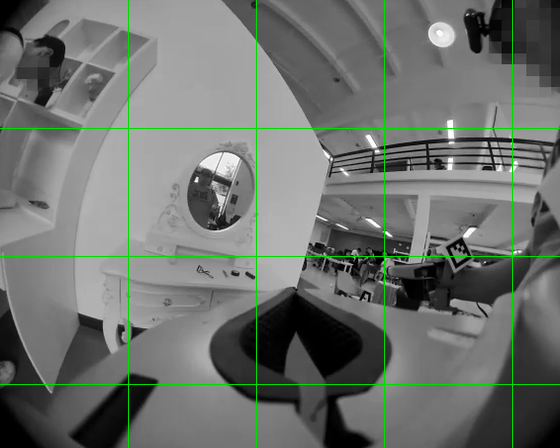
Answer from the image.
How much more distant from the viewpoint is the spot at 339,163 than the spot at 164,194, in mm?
3181 mm
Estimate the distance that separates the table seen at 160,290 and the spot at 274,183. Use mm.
1061 mm
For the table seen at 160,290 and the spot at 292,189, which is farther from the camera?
the spot at 292,189
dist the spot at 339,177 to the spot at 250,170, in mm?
3155 mm
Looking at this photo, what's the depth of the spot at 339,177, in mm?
3590 mm
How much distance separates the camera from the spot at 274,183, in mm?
1245 mm
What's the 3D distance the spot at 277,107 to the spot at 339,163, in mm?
3427 mm
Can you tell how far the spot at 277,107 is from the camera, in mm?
1150 mm
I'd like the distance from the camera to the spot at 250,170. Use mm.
1110 mm
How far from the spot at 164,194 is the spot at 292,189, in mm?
1026 mm
